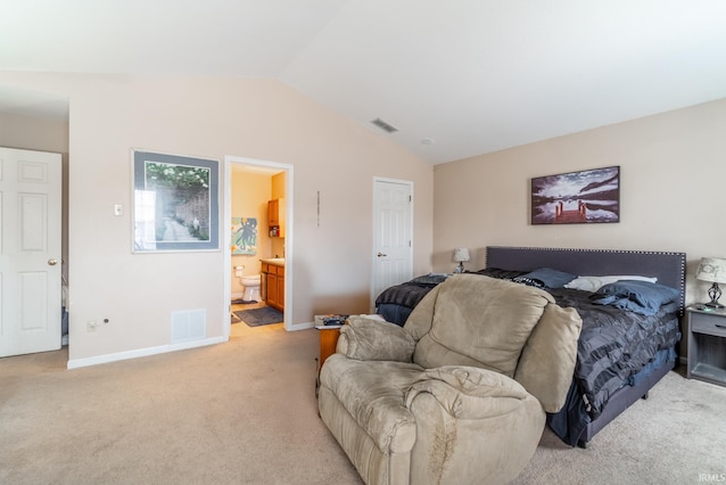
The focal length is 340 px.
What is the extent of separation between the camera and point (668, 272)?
3336 mm

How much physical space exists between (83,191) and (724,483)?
509 centimetres

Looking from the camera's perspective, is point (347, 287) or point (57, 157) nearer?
point (57, 157)

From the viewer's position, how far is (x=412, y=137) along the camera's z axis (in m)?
5.02

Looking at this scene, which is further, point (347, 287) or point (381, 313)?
point (347, 287)

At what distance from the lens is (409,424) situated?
1.48m

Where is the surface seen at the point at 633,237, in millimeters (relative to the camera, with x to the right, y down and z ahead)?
(2943, -56, 3665)

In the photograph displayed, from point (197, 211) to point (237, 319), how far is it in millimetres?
1943

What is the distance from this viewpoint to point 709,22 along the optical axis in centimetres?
238

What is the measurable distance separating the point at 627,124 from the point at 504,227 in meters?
1.82

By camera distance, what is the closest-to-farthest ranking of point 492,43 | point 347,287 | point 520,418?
point 520,418, point 492,43, point 347,287

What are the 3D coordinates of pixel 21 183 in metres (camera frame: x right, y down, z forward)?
(-3.48, -0.60, 3.43)

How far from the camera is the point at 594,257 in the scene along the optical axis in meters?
3.85

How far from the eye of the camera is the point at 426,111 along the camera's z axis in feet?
13.9

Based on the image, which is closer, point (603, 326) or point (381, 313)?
point (603, 326)

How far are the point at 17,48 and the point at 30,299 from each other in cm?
242

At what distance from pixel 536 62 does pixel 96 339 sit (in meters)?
4.91

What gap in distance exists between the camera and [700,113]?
10.6 feet

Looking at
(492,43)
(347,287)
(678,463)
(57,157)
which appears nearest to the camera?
(678,463)

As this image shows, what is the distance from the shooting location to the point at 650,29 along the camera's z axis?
8.21 ft

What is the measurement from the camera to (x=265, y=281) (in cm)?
592

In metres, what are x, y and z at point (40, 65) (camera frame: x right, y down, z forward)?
(-2.80, -1.54, 2.92)

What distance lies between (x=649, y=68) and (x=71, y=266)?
216 inches
